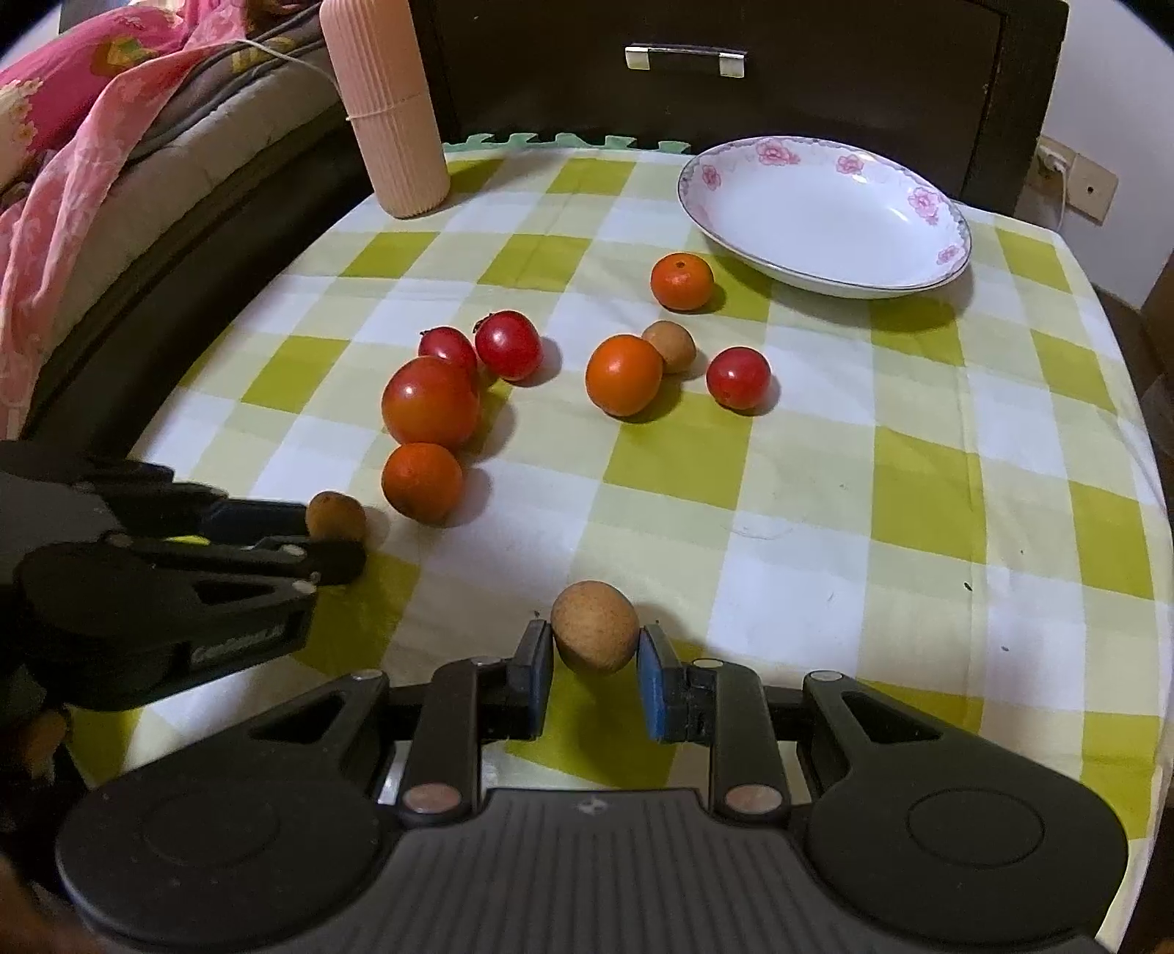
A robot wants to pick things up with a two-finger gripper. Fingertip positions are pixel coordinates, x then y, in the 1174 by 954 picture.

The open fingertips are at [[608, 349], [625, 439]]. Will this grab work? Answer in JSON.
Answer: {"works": true}

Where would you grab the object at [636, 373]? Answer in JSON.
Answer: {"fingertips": [[566, 396], [684, 383]]}

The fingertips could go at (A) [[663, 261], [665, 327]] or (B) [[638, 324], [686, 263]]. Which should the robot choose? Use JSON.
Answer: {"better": "A", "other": "blocked"}

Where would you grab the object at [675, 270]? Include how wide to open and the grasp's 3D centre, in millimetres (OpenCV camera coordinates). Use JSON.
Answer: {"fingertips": [[655, 256], [713, 334]], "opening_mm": 74, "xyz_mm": [49, -116, 273]}

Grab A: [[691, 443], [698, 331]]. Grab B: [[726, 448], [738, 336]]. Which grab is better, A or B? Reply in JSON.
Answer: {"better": "B", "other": "slips"}

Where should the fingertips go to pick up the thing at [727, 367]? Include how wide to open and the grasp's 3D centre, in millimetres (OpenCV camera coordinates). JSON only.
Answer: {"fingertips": [[698, 423], [772, 354]], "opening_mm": 58, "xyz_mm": [67, -55, 238]}

